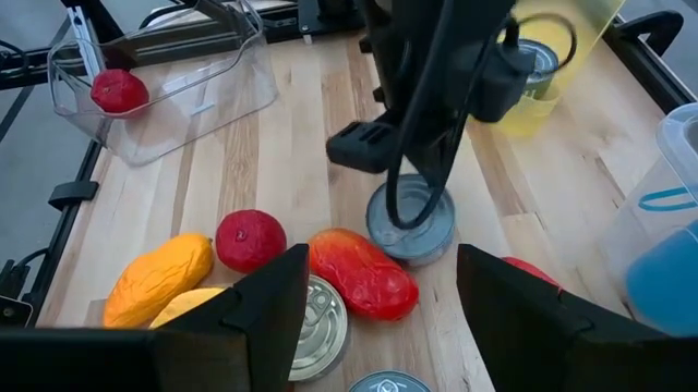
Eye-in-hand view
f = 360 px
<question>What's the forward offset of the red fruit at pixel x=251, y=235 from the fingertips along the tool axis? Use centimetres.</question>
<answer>The red fruit at pixel x=251, y=235: 20.3 centimetres.</answer>
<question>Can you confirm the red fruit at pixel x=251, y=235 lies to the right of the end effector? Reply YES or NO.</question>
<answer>NO</answer>
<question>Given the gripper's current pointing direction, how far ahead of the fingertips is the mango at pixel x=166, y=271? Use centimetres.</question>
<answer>About 19.0 centimetres, forward only.</answer>
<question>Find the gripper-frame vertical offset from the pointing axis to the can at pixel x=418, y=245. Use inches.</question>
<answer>It's 4.0 inches down in the gripper's frame.</answer>
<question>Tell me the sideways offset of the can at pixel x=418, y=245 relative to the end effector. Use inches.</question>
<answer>It comes to 2.0 inches right.</answer>
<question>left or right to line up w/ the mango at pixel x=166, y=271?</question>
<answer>Left, judging by the image.</answer>
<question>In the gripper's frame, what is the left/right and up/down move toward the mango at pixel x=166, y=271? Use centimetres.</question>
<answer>You'd move 18.4 centimetres left and 12.5 centimetres down.</answer>
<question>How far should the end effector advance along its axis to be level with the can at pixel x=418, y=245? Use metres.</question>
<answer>About 0.197 metres, forward only.</answer>
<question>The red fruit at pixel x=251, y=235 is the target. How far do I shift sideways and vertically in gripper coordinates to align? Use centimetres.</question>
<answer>Move 10.4 centimetres left and 9.4 centimetres down.</answer>
